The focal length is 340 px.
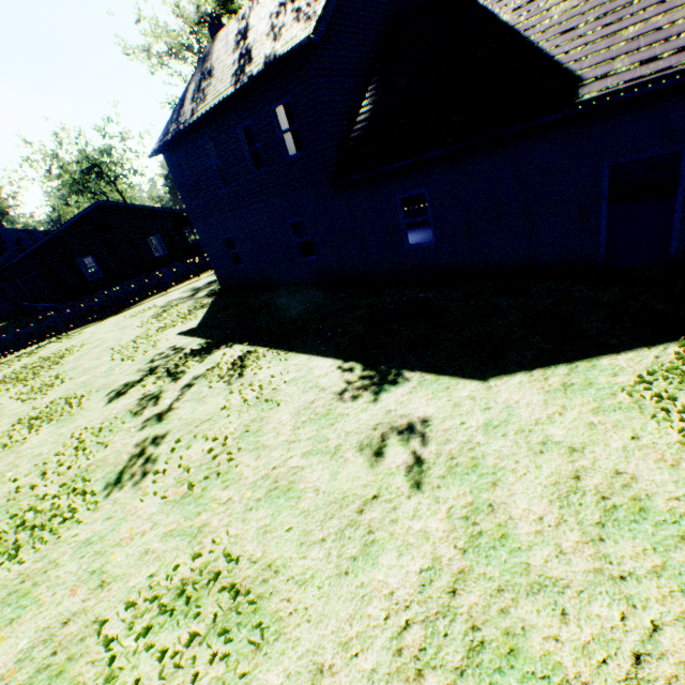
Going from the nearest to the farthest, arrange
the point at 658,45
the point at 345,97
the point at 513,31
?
1. the point at 658,45
2. the point at 513,31
3. the point at 345,97

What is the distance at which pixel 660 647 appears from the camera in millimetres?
2340

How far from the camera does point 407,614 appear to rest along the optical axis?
291 centimetres

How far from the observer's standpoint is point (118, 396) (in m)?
8.99

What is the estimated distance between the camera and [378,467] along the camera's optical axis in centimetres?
444

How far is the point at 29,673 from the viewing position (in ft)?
10.9

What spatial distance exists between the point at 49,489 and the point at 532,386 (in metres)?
8.22

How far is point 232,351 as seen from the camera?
9.63 metres

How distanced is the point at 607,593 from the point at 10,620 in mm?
6117

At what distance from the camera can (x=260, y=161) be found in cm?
1311

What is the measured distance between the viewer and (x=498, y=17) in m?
8.94

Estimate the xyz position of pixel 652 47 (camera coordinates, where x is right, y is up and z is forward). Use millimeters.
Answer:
(5502, 5236, 6082)

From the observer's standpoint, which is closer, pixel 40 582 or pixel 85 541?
pixel 40 582

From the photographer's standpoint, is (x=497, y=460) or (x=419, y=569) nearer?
(x=419, y=569)

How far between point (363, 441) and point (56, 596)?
4089mm

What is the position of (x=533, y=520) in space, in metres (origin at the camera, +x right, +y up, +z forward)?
(1.85, -1.72, 3.31)

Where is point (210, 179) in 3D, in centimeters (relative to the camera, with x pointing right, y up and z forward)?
(-579, 715, 1500)

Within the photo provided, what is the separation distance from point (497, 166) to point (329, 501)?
325 inches

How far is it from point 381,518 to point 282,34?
13.5m

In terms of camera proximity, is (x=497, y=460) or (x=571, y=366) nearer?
(x=497, y=460)

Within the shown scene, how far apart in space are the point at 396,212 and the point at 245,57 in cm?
833

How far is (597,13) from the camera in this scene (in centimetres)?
708

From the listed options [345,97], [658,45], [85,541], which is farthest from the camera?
[345,97]
